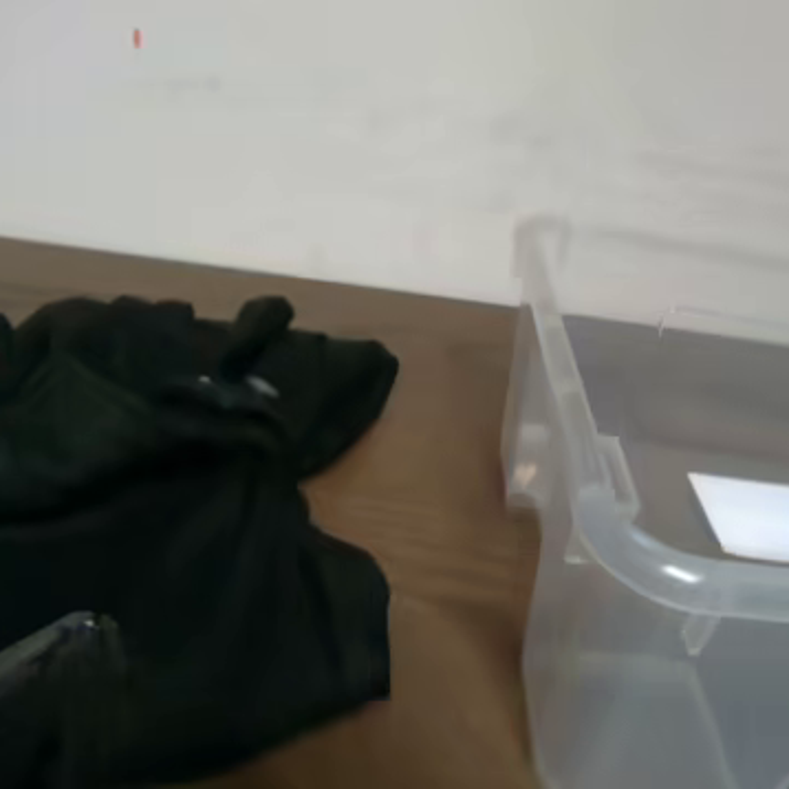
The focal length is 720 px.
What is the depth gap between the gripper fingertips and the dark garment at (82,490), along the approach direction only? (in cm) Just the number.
15.2
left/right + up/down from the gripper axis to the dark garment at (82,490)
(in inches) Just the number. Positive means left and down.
+5.3, +3.0
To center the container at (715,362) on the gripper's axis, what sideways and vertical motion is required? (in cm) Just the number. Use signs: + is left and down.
-16.4, +10.0
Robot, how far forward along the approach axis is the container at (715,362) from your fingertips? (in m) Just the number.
0.325
